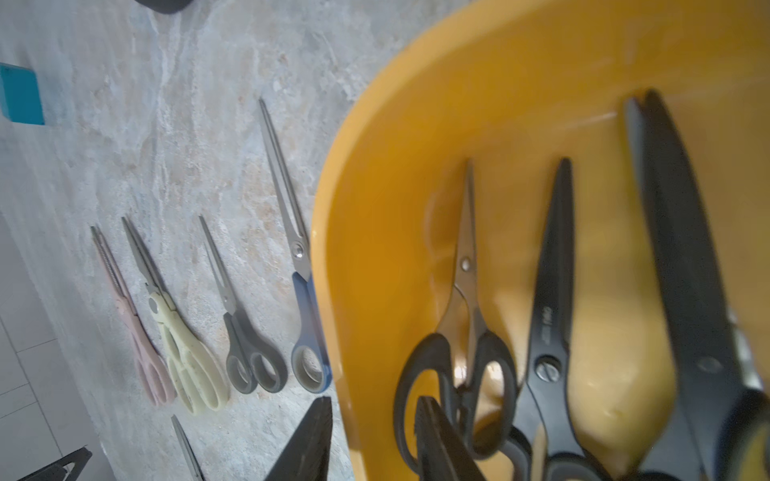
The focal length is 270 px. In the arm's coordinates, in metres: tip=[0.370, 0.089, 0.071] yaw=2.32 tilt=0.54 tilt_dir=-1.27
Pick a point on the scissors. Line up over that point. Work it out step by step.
Scissors: pixel (550, 292)
Going straight down, the gripper lands at: (378, 401)
Error right in the image ≈ 0.051 m
Error up in the image ≈ 0.030 m
Image right, in the arm's axes = (cos(yaw), sin(yaw)) = (cos(2.32), sin(2.32)) = (-0.681, 0.732)
Image up, in the arm's axes = (-sin(yaw), cos(yaw)) = (-0.732, -0.681)
Move = error right × image right + error up × image up = 0.051 × (-0.681, 0.732) + 0.030 × (-0.732, -0.681) = (-0.057, 0.017) m
Target = tip + move = (0.370, 0.089) + (-0.057, 0.017) = (0.313, 0.106) m
Length of the move = √((-0.057)² + 0.017²) = 0.059 m
Lined up before moving (within 0.02 m)? 0.059 ≥ 0.02, so no
